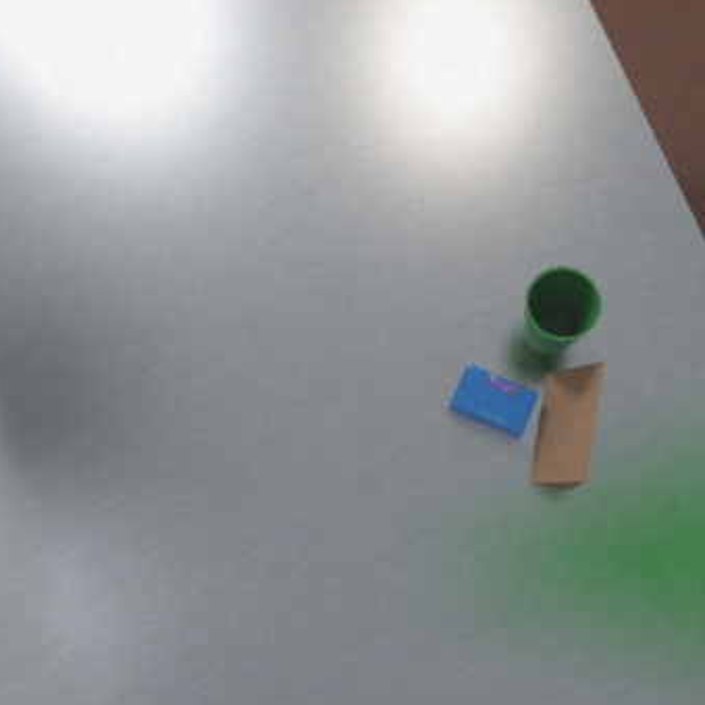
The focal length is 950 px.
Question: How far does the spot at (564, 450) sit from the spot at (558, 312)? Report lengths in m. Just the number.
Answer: 0.15

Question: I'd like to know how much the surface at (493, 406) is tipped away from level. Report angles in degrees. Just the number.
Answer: 0

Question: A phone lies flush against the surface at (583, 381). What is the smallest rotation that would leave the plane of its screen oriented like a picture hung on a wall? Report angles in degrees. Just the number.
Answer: 24

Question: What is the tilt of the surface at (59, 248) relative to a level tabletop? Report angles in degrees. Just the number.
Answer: 0

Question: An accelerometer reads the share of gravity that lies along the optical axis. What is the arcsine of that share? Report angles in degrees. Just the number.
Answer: 76

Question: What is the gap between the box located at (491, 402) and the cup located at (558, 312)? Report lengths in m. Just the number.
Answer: 0.04

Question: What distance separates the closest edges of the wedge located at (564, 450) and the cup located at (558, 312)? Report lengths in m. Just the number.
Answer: 0.02

